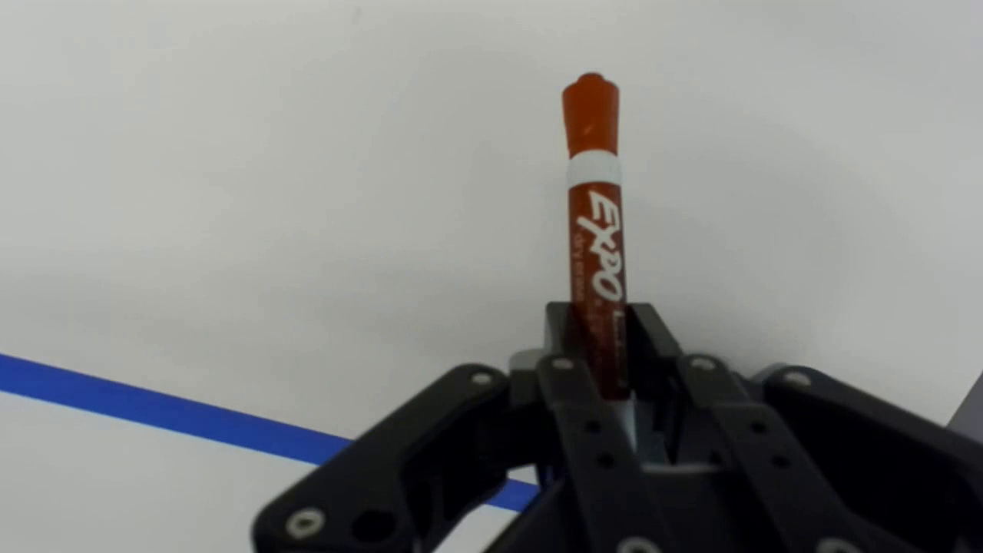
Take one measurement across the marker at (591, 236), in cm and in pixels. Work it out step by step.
Actual size ≈ 1.5 cm
Edges: (570, 237), (622, 236)
Size in the image = √((622 - 570)² + (237 - 236)²) = 52 px
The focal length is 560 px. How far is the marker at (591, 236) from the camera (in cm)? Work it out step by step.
Depth = focal length · actual size / size in the image = 560 · 1.5 / 52 = 16.2 cm
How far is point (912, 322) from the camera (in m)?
0.353
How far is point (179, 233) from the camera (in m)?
0.297
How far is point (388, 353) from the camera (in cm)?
32.9
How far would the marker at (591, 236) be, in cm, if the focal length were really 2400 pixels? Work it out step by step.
Depth = focal length · actual size / size in the image = 2400 · 1.5 / 52 = 69.2 cm
